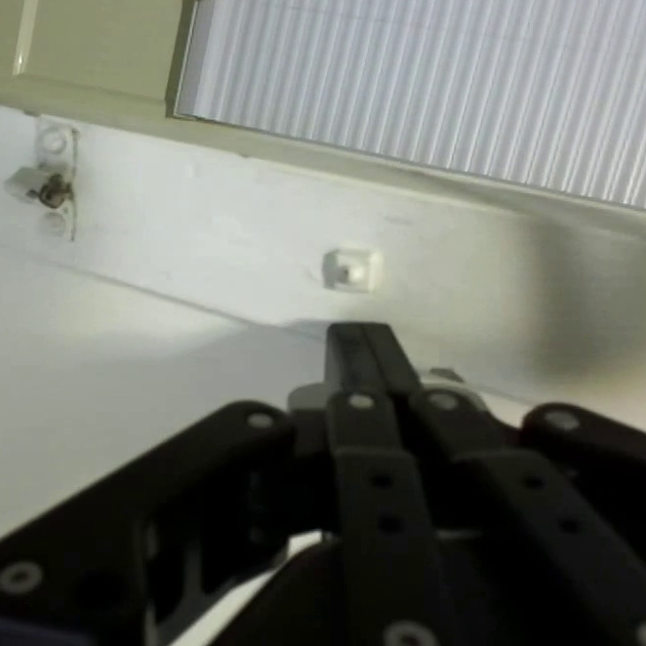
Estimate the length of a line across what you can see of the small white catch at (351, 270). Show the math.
Actual span ≈ 1.3 cm
Endpoints: (322, 270), (380, 270)
Span in the image = 380 - 322 = 58 px
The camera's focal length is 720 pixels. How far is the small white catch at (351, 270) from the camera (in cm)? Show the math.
Depth = focal length × actual span / span in the image = 720 × 1.3 / 58 = 16.1 cm
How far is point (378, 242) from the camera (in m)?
0.163
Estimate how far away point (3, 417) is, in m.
0.220
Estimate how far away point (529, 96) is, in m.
0.307
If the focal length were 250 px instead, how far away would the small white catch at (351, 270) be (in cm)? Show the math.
Depth = focal length × actual span / span in the image = 250 × 1.3 / 58 = 5.6 cm
